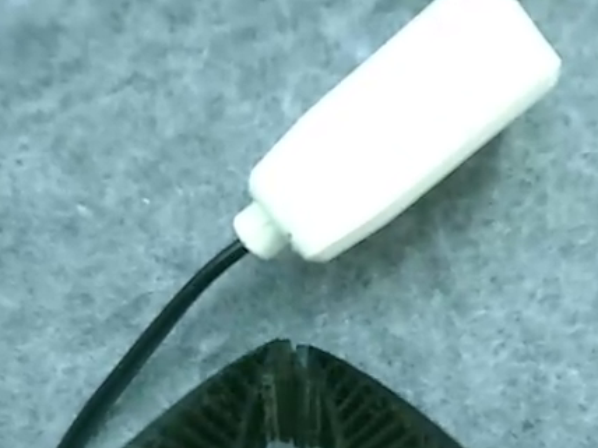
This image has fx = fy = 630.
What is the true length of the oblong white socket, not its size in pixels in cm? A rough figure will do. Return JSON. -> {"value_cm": 6}
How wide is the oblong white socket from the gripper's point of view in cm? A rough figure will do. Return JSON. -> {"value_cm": 2}
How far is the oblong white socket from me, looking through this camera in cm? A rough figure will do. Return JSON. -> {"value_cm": 10}
